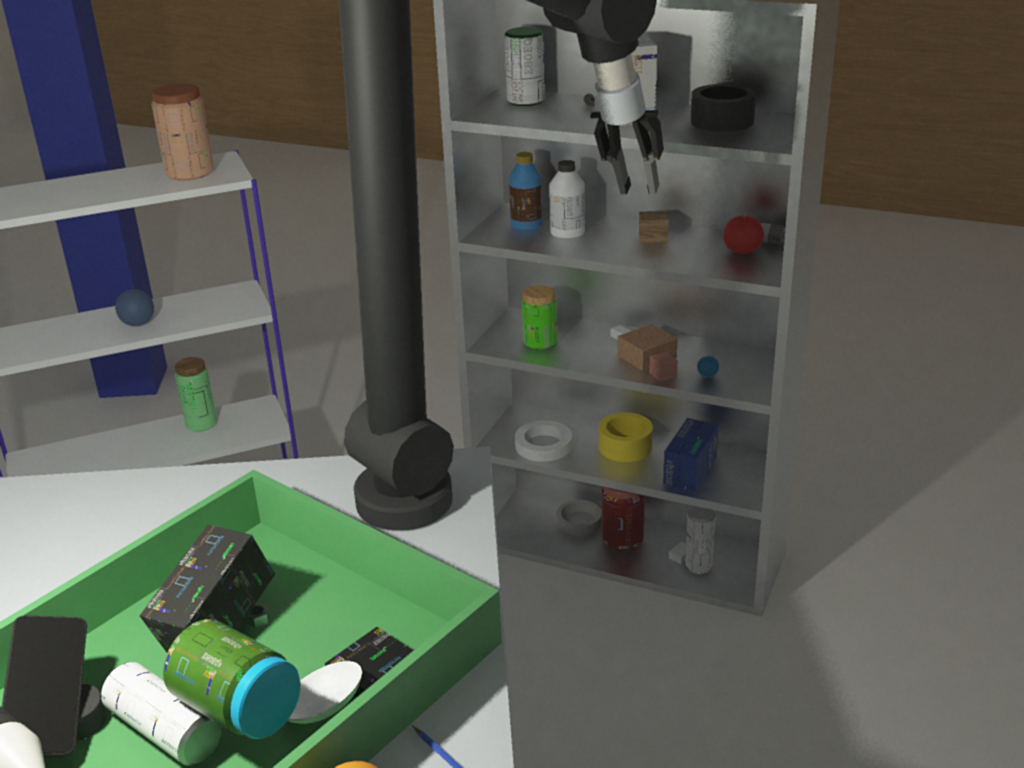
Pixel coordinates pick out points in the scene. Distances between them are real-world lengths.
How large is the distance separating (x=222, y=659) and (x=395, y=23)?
0.663 meters

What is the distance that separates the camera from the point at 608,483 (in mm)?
2247

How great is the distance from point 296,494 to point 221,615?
0.670ft

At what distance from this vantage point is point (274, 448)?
9.272 feet

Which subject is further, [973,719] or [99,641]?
[973,719]

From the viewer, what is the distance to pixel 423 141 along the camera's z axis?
14.870 feet

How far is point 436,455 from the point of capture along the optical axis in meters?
1.486

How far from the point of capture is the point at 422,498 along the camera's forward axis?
150.3 centimetres

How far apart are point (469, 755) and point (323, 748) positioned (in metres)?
0.153

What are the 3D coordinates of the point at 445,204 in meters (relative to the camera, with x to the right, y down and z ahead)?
(-0.232, -0.627, 4.147)

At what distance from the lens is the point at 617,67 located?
148.7 centimetres

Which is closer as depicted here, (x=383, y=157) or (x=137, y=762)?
(x=137, y=762)

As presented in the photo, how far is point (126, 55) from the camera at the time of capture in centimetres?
490.6

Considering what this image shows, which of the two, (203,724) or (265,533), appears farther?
(265,533)

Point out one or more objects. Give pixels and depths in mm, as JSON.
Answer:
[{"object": "box", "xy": [209, 585], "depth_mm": 1279}, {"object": "jar", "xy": [232, 679], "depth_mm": 1108}]

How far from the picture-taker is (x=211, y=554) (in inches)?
51.68

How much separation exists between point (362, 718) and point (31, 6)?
2.030 m

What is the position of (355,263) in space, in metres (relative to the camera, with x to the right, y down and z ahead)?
(-0.493, -0.379, 3.740)
